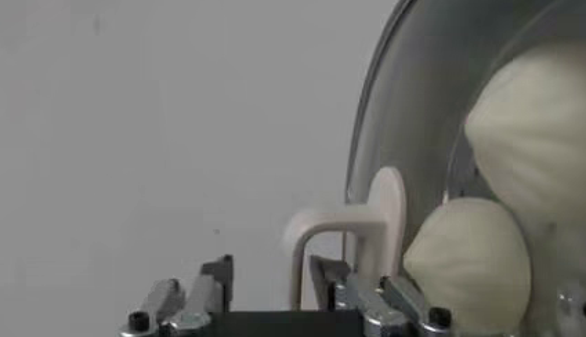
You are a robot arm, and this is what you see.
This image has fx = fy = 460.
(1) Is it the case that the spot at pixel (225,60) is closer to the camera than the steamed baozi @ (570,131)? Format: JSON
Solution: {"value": false}
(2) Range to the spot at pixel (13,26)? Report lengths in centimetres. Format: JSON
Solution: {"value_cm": 44.9}
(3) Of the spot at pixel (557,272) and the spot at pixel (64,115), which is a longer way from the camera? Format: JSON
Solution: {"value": "spot at pixel (64,115)"}
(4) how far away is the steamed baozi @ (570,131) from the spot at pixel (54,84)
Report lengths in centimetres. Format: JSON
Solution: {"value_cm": 46.4}
